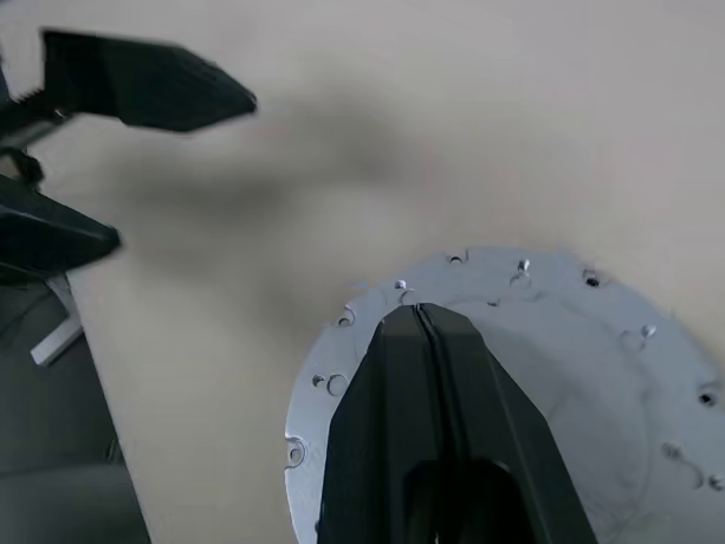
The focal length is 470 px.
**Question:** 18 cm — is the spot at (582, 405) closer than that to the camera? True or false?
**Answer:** True.

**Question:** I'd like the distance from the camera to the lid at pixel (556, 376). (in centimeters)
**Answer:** 9.6 cm.

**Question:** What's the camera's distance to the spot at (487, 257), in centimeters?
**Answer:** The camera is 11.4 cm from the spot at (487, 257).

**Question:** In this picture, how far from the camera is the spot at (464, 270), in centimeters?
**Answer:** The camera is 11.4 cm from the spot at (464, 270).

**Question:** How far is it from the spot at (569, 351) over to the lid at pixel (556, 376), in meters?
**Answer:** Estimated: 0.006 m.

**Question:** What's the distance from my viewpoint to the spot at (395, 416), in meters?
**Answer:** Looks like 0.061 m.

